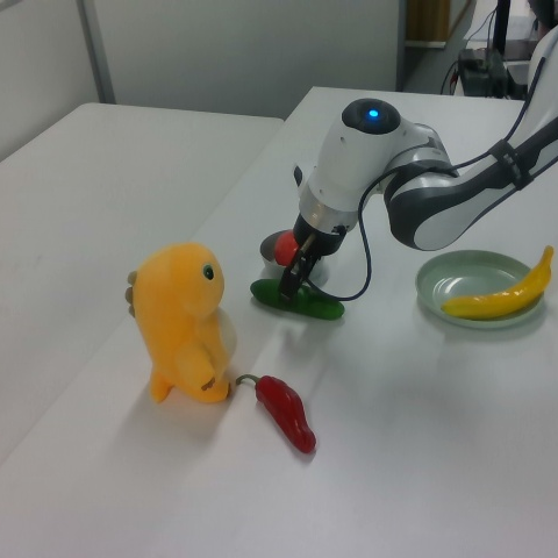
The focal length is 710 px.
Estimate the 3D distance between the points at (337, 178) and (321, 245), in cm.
13.1
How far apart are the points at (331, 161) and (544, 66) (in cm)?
27.0
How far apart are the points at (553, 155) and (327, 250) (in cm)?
32.6
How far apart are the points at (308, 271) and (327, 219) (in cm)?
12.5
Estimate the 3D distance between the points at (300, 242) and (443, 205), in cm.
23.4
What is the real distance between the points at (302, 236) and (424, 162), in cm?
20.7
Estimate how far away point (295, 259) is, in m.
1.031
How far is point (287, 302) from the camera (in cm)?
110.4
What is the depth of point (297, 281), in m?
1.020
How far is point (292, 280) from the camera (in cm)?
102.4
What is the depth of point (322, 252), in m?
1.013
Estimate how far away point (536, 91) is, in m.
0.828
